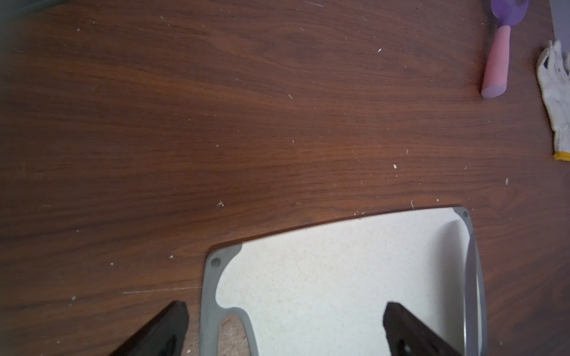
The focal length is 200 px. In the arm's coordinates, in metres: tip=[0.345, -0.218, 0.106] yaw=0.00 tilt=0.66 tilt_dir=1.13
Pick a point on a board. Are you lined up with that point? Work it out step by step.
Board: at (308, 292)
Spot straight below the gripper: (254, 261)
Error right in the image ~ 0.052 m
Error up in the image ~ -0.030 m
Image right, in the arm's axes = (cos(yaw), sin(yaw)) = (cos(0.00), sin(0.00)) = (1.000, 0.000)
Image up, in the arm's axes = (-sin(yaw), cos(yaw)) = (0.000, 1.000)
Move = error right * image right + error up * image up = 0.052 * (1.000, 0.000) + (-0.030) * (0.000, 1.000) = (0.052, -0.030) m
New position = tip + move = (0.345, -0.218) + (0.052, -0.030) = (0.397, -0.248) m
Distance to move = sqrt(0.052**2 + (-0.030)**2) = 0.060 m
Lined up (within 0.02 m)? 0.060 >= 0.02, so no
